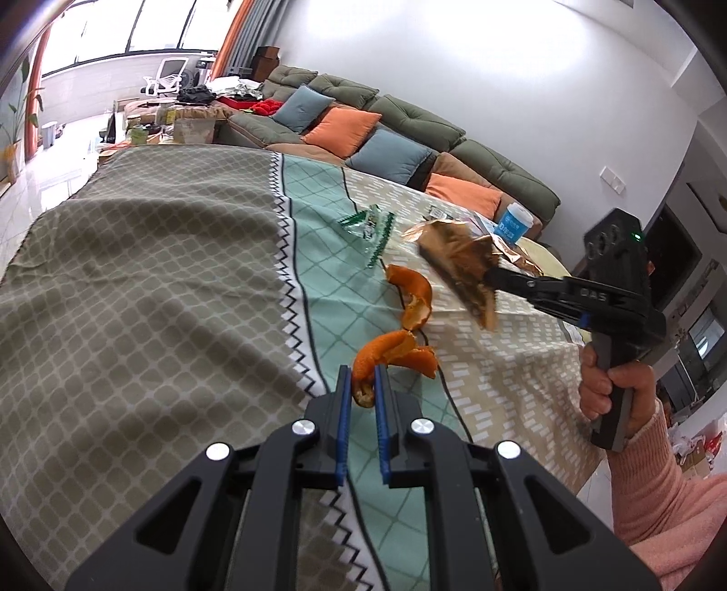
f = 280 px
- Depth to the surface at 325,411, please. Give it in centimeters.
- The camera sees the surface at 325,411 at a depth of 8.8 centimeters.
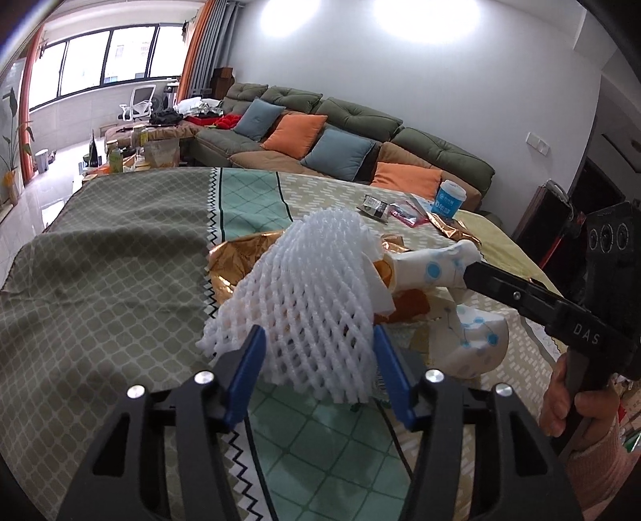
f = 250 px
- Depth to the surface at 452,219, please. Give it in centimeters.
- The camera sees the surface at 452,219 at a depth of 44.5 centimeters.
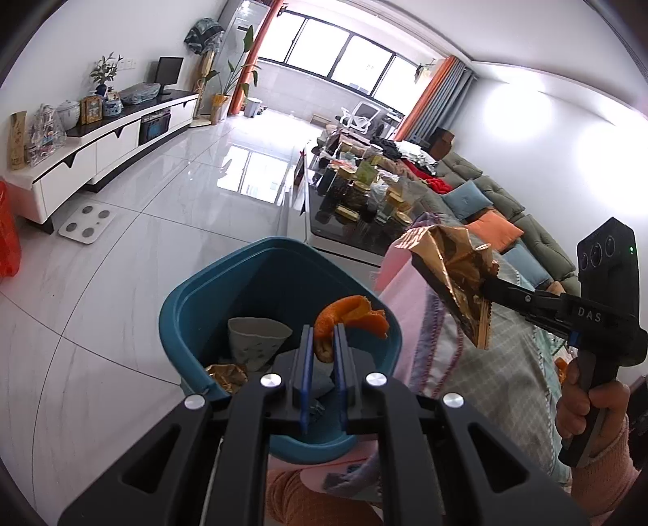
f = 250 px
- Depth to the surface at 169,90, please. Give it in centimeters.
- The camera sees the surface at 169,90 at a depth of 155.5 centimeters.
